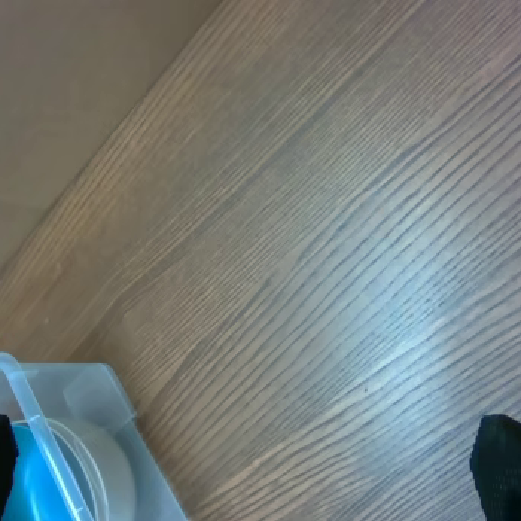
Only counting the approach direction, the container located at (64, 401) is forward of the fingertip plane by 31.5 cm.
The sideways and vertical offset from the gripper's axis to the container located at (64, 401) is 17.7 cm to the left and 25.6 cm down.
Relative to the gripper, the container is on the left.
